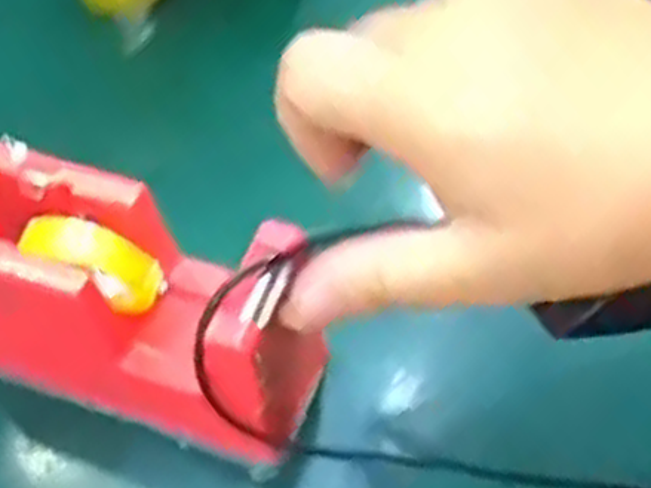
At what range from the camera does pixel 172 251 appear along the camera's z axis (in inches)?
14.95

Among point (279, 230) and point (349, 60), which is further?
point (279, 230)

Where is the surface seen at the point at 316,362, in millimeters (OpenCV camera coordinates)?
(-3, 42, 385)

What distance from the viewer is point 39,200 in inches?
14.14

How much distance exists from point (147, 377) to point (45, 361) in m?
0.04

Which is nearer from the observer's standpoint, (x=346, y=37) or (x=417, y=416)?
(x=346, y=37)

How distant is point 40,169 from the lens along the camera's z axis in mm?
365

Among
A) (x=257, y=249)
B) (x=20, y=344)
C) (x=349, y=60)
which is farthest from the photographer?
(x=20, y=344)

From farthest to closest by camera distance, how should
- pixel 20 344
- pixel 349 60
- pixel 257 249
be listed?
pixel 20 344
pixel 257 249
pixel 349 60

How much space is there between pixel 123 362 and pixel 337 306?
4.73 inches

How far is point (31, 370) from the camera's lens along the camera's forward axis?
1.283 ft

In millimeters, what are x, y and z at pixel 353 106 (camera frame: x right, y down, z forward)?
(7, -33, 261)

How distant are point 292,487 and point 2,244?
0.418 feet

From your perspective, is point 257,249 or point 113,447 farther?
point 113,447

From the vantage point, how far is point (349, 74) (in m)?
0.26

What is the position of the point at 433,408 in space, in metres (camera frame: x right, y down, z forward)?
(0.039, 0.060, 0.400)

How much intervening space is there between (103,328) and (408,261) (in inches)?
4.99

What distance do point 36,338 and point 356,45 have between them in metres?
0.17

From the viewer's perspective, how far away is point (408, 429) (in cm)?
39.3

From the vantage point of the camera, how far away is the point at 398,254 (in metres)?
0.26

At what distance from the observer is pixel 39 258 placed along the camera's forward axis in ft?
1.13

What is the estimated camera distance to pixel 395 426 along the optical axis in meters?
0.39

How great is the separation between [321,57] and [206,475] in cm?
17.6
